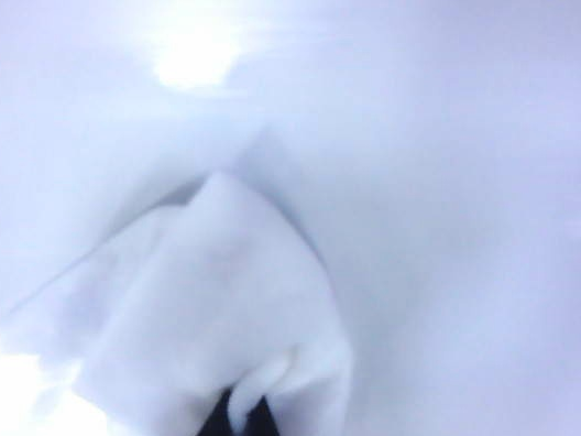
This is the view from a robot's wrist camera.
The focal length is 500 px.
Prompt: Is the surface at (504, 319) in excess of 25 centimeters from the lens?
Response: Nope

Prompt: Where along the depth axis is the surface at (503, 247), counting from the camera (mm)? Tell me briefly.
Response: The depth of the surface at (503, 247) is 99 millimeters.

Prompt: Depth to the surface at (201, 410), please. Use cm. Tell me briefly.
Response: In camera coordinates, the surface at (201, 410) has a depth of 10.3 centimeters.

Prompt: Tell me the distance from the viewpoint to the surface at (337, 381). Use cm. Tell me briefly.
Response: The z-distance from the camera to the surface at (337, 381) is 10.6 centimeters.

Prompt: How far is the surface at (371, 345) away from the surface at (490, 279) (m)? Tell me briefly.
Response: The 3D distance between the surface at (371, 345) and the surface at (490, 279) comes to 0.027 meters.

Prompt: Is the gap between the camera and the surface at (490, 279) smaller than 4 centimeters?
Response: Nope

